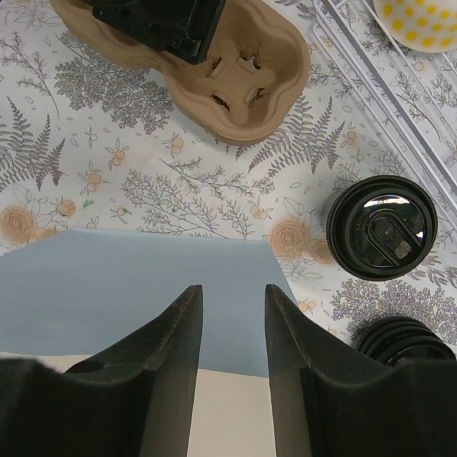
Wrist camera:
Quick one: left or right to line the gripper up with the yellow dotted cup?
(A) left
(B) right
(B)
moving the gripper 10 cm forward: do the fingertips end up short of the yellow dotted cup?
(A) Yes
(B) No
(A)
